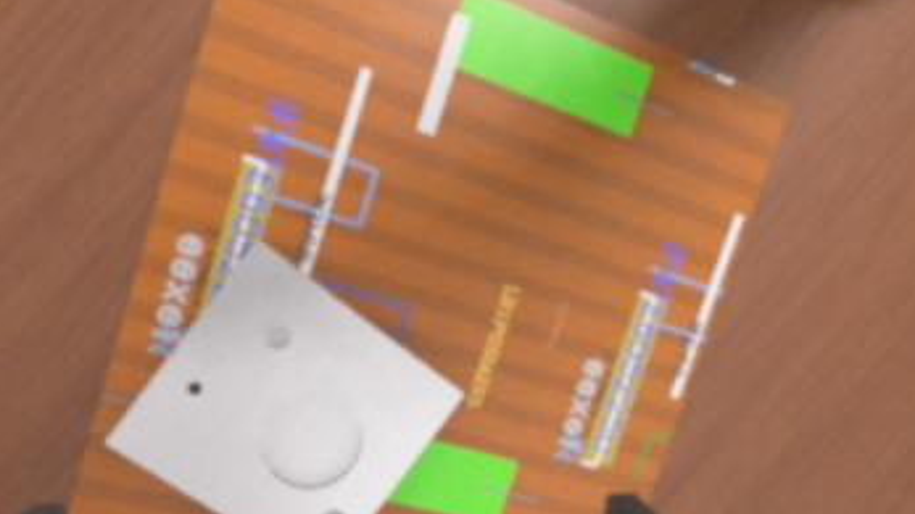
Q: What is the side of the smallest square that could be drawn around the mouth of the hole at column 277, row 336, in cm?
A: 0.9
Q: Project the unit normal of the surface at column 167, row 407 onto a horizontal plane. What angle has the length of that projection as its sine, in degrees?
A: 0
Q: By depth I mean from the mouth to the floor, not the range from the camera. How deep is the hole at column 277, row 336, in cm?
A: 0.5
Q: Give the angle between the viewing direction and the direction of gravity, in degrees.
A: 17
